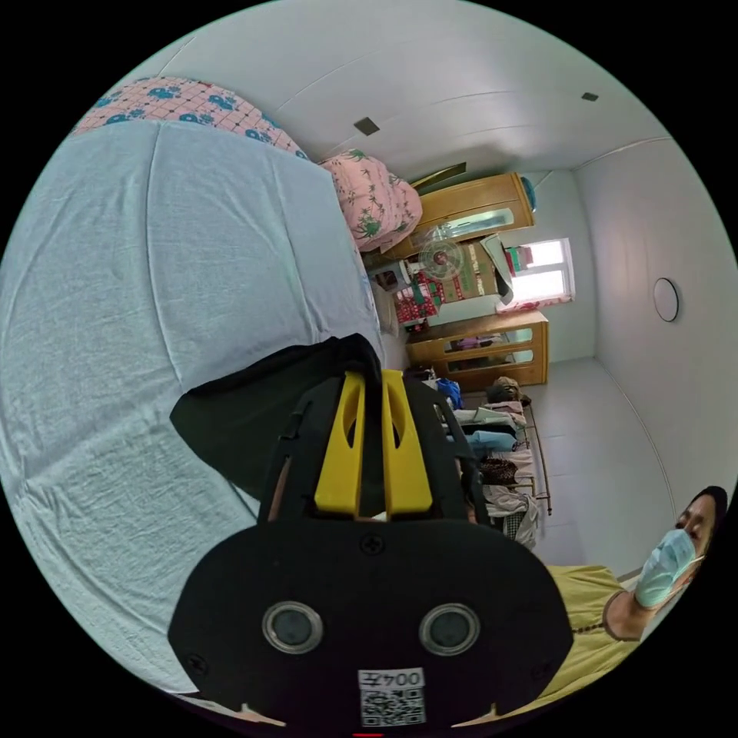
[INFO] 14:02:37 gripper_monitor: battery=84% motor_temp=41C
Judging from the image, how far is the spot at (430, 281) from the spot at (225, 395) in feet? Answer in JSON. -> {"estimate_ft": 8.6}
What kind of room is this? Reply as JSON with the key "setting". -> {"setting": "bedroom"}
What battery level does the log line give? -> 84%
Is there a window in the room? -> Yes, there is a window in the far wall.
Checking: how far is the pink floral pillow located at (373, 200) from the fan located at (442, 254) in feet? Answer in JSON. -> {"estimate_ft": 3.9}
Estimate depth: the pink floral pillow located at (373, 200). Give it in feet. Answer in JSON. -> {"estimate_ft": 3.4}
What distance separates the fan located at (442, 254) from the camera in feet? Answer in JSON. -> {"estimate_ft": 6.4}
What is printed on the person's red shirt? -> The shirt is yellow, not red.
